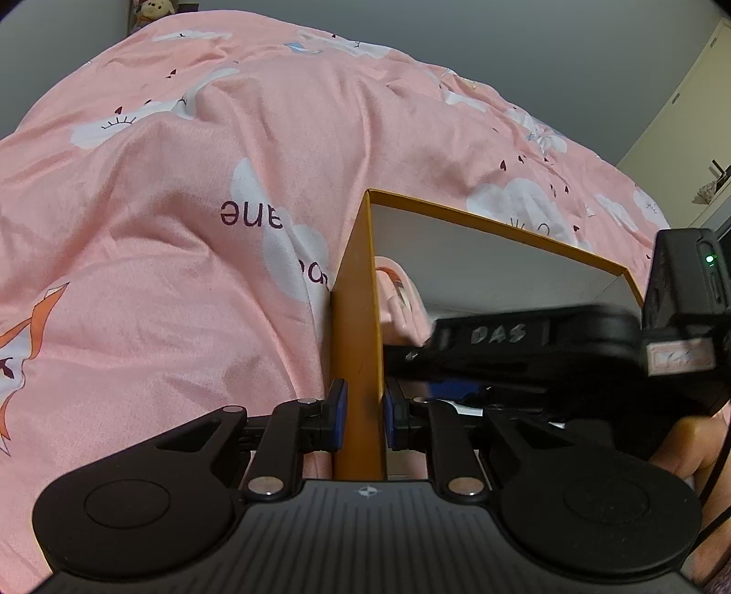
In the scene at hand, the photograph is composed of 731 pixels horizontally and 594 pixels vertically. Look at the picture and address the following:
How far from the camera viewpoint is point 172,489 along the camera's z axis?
0.171 ft

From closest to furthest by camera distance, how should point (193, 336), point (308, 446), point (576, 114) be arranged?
point (308, 446) → point (193, 336) → point (576, 114)

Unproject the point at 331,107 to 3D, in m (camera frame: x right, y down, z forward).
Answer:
(-0.037, -0.206, 0.309)

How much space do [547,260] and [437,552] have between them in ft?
0.95

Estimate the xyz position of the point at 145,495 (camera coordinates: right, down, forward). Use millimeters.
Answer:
(-43, 37, 48)

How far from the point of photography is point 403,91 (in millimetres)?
397

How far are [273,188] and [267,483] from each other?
0.25 m

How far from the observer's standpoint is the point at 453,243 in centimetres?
26.1

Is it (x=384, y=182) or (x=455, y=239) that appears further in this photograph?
(x=384, y=182)

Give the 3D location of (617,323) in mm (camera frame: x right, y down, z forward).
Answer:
(80, 6, 87)

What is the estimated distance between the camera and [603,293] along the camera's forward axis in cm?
32.0

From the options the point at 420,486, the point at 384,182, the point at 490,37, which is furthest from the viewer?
the point at 490,37

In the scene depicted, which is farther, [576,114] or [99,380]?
[576,114]

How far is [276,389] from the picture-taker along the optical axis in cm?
19.4

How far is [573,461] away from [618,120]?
8.718 ft

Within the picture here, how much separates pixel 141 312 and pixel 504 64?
208.9cm

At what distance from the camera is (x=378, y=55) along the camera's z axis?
23.42 inches

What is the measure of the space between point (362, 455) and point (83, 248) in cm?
24.8

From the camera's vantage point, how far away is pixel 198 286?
0.683 feet

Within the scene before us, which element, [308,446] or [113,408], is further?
[113,408]

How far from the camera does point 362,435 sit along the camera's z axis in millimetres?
149

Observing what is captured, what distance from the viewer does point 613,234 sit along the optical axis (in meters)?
0.58

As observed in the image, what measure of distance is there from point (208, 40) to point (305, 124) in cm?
41.9
